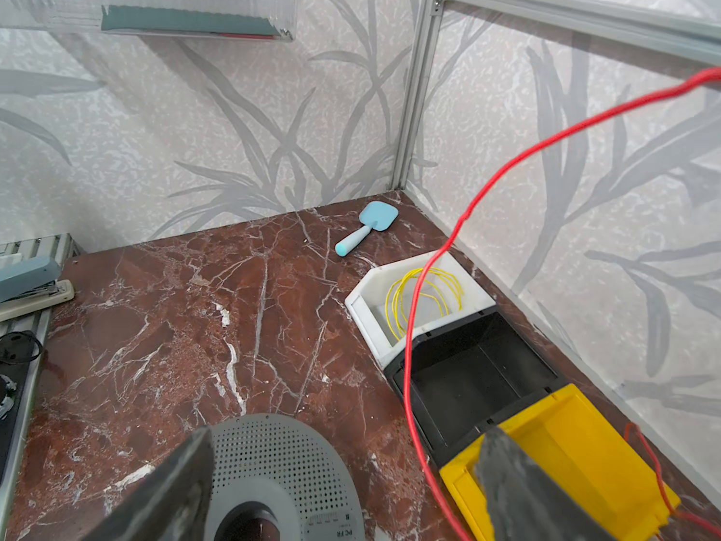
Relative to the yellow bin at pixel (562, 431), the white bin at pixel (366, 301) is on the left in the image.
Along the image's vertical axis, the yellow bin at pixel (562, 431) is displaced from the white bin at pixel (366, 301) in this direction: down.
